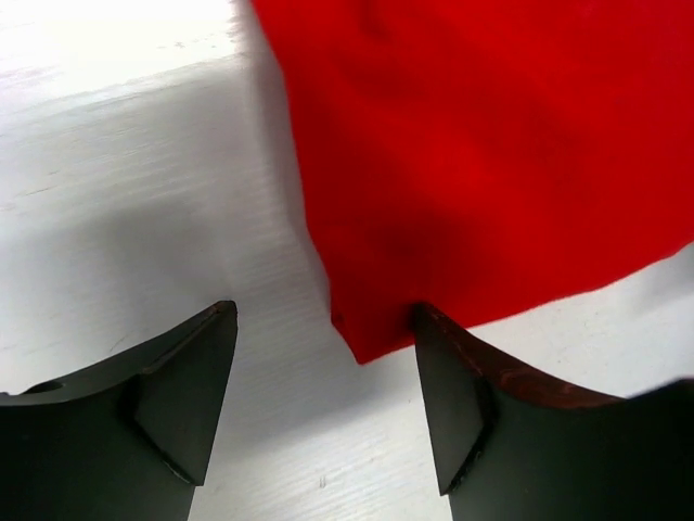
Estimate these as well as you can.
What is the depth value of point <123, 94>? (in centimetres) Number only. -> 11.7
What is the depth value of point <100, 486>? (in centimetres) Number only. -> 7.0
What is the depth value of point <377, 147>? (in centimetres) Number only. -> 13.8
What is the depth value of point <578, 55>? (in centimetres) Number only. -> 14.7
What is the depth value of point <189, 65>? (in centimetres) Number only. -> 11.8
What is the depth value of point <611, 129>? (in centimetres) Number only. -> 16.3
